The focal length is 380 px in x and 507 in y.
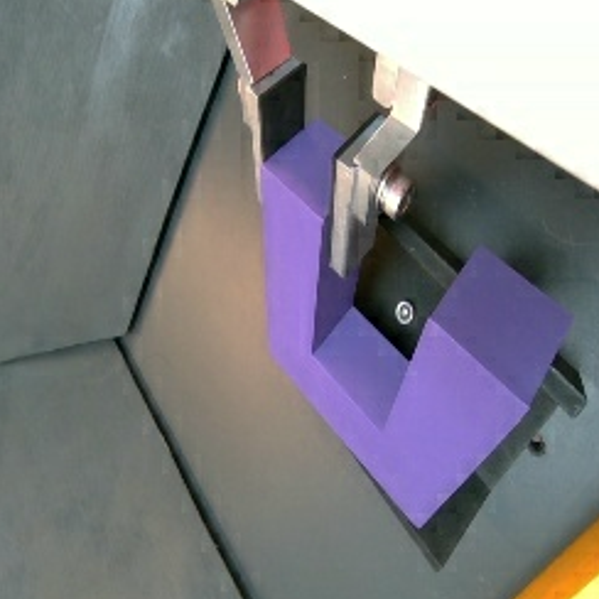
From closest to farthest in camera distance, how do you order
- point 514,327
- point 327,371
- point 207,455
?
point 514,327, point 327,371, point 207,455

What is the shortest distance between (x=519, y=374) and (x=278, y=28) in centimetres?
10.8

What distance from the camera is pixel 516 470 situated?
188 millimetres

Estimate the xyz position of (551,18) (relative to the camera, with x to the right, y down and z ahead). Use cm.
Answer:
(3.7, -3.1, 5.6)

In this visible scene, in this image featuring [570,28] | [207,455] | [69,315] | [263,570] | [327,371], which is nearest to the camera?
[570,28]

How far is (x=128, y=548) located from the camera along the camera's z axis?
29.3 cm

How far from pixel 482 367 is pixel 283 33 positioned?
10.1 cm

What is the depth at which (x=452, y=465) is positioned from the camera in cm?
13.4

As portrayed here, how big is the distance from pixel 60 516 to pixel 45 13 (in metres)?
0.286

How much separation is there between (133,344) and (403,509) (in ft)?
0.914

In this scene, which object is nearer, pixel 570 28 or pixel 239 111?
pixel 570 28

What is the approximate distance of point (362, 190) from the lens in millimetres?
110

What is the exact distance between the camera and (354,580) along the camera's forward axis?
23.7 centimetres

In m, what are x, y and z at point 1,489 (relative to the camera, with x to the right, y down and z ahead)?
(-0.249, 0.119, 0.314)

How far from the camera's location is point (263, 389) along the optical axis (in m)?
0.274

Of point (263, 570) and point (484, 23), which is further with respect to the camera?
point (263, 570)

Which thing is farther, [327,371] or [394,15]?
[327,371]

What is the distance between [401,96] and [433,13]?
37 millimetres

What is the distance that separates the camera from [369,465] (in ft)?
0.605

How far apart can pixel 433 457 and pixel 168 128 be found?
25.8 centimetres

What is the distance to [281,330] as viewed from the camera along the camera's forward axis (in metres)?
0.190

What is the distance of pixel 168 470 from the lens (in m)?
0.317

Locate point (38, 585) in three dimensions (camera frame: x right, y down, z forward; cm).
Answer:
(-19.7, 16.2, 28.4)
